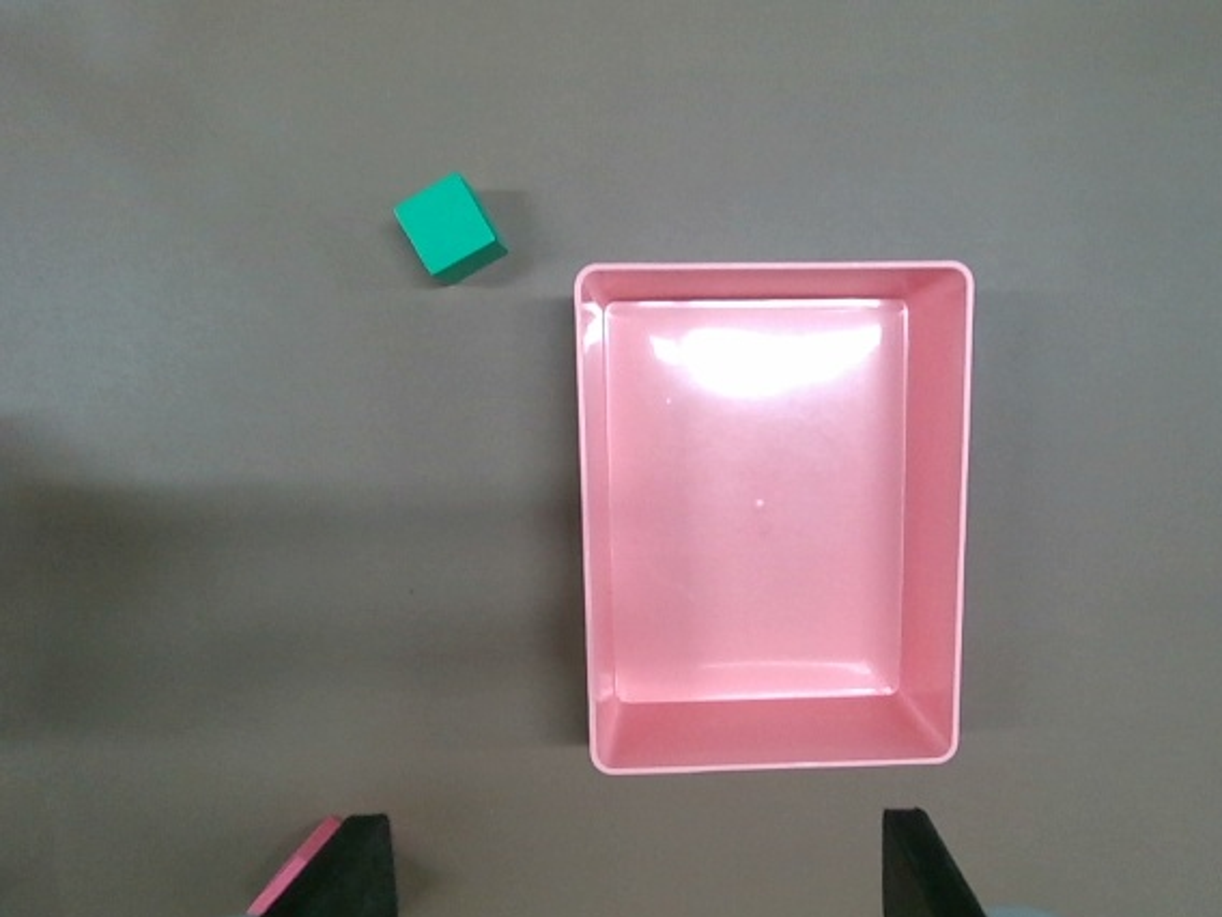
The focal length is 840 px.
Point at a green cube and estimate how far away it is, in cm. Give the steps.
Location: (452, 235)
Edge pixels: (415, 250), (482, 211)
Size in pixels = √((482 - 415)² + (250 - 211)²) = 78 px
True size ≈ 5.0 cm
Distance = focal length · true size / size in pixels = 840 · 5.0 / 78 = 53.8 cm
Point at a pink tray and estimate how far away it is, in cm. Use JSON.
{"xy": [777, 410], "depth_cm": 60.7}
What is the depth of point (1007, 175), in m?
0.59
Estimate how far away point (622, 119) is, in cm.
57.3
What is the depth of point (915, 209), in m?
0.59
